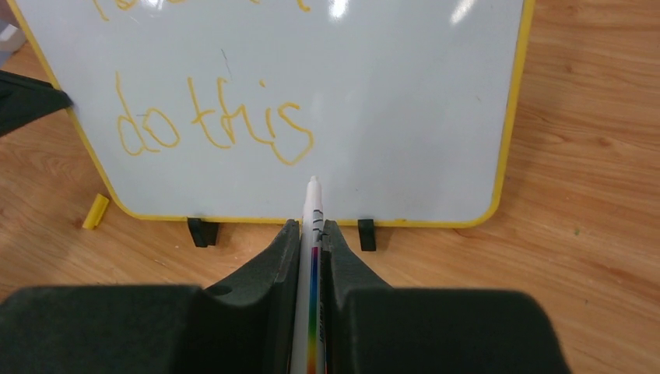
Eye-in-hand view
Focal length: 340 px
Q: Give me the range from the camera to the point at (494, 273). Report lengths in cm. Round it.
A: 27 cm
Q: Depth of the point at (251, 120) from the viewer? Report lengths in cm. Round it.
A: 25 cm
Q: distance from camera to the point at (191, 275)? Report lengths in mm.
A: 330 mm
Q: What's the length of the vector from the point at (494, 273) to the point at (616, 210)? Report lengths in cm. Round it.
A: 11 cm
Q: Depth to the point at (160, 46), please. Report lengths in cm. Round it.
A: 24 cm
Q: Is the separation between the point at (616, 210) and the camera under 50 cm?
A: Yes
